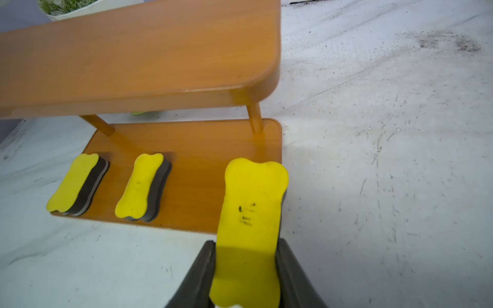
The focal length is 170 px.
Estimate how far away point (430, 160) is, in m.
0.178
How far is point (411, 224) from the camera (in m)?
0.155
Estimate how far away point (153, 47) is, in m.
0.097
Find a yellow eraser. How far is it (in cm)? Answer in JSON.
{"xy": [253, 192], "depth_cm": 9.7}
